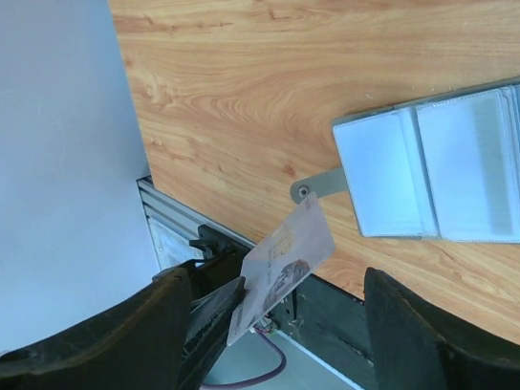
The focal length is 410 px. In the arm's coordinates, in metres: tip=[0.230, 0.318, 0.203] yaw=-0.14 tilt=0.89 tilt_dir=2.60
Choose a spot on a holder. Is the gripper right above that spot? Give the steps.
Holder: pixel (459, 162)
Spot straight below the gripper: (486, 153)
Gap right in the picture ≈ -0.015 m
Gap up in the picture ≈ -0.010 m
Picture right, in the arm's axes = (cos(yaw), sin(yaw)) = (cos(-0.14), sin(-0.14)) = (0.990, -0.140)
Picture up, in the arm's axes = (-sin(yaw), cos(yaw)) = (0.140, 0.990)
Move = gap right · picture right + gap up · picture up = -0.015 · (0.990, -0.140) + (-0.010) · (0.140, 0.990) = (-0.016, -0.008) m
New position = tip + move = (0.230, 0.318) + (-0.016, -0.008) = (0.214, 0.310) m
Length of the move = √((-0.016)² + (-0.008)²) = 0.018 m
Lined up (within 0.02 m)? 0.018 < 0.02, so yes
